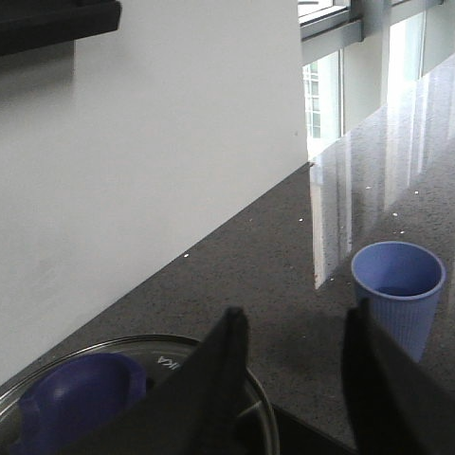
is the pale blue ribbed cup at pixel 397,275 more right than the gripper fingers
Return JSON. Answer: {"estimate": true}
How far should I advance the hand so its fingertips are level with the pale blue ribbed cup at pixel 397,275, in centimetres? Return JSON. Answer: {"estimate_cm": 30.7}
